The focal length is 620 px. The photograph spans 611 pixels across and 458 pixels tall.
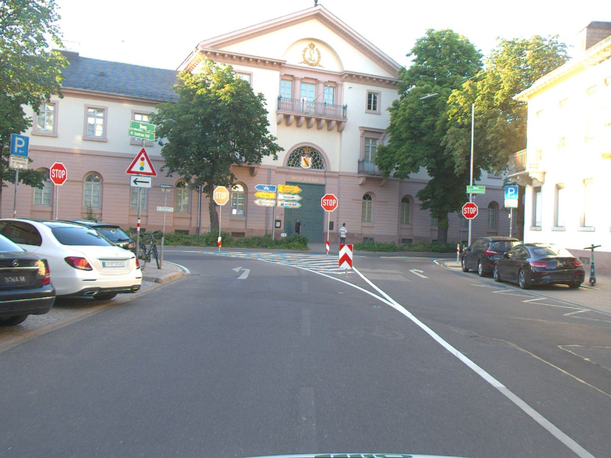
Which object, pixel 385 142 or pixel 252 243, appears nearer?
pixel 252 243

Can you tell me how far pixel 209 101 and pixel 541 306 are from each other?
93.0 feet

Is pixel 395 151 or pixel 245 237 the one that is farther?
pixel 395 151

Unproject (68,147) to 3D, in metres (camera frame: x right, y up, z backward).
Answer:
(-15.86, 5.22, -42.07)

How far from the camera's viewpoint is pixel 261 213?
46.8m

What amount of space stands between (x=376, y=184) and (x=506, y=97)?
17.2 m

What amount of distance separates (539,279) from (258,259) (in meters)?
13.3

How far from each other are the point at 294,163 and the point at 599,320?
45.9 m

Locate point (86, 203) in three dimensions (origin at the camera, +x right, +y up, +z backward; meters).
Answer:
(-15.02, 1.69, -43.07)

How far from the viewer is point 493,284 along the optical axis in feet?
66.0

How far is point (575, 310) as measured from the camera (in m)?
13.6

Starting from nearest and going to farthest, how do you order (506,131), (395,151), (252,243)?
(506,131) → (252,243) → (395,151)

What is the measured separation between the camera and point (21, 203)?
134 ft

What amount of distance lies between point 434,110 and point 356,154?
934 centimetres

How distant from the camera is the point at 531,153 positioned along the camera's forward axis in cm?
3115

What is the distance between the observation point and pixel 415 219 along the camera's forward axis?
2075 inches

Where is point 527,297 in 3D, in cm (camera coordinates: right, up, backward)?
(577, -171, -1581)

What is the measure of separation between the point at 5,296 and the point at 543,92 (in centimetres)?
2777

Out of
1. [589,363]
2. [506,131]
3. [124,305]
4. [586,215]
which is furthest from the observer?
[506,131]

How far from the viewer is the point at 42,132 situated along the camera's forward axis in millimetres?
41567

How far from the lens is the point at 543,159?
2939 cm

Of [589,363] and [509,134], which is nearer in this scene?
[589,363]

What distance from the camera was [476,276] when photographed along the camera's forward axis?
23.8 meters
